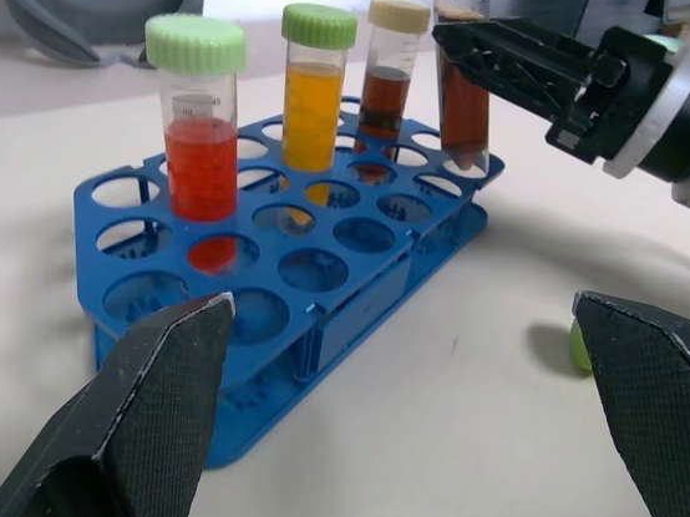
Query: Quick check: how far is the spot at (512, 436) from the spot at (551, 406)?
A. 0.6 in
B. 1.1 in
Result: B
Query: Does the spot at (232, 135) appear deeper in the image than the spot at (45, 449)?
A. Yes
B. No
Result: A
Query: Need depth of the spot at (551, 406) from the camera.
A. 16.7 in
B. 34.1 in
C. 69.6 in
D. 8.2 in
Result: D
